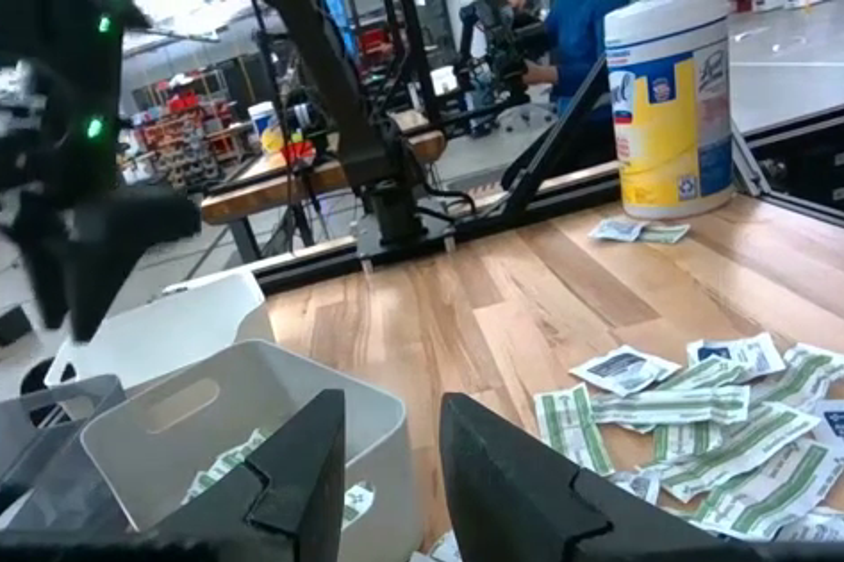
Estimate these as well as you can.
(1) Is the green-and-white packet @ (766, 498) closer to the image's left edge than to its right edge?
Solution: no
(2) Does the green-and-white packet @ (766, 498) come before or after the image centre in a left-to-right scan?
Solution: after
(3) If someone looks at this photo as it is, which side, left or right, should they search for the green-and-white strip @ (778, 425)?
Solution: right
